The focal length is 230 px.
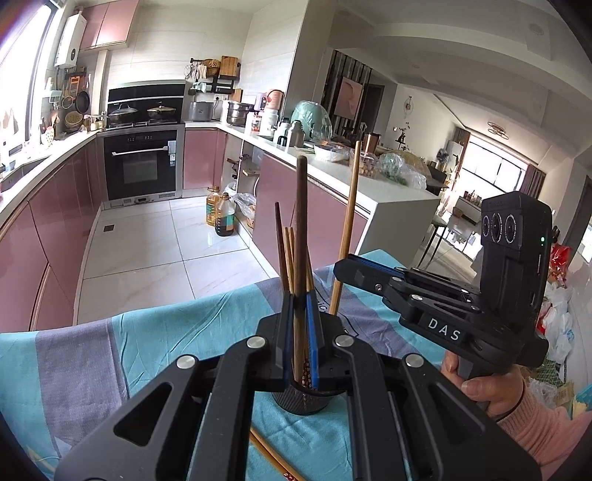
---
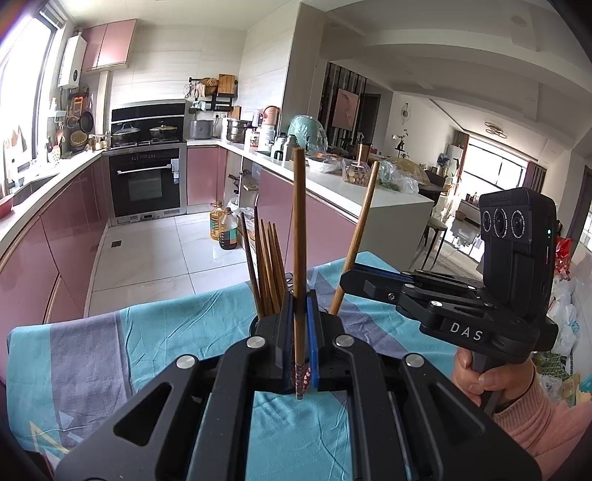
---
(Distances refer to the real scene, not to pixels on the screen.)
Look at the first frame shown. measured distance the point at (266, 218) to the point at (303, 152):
0.44 metres
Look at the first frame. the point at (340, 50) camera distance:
2.48 metres
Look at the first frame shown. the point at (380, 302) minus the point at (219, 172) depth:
-1.63 metres
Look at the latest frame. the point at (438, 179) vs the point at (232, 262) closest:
the point at (232, 262)
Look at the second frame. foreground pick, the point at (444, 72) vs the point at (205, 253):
the point at (205, 253)
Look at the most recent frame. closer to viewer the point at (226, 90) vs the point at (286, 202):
the point at (286, 202)
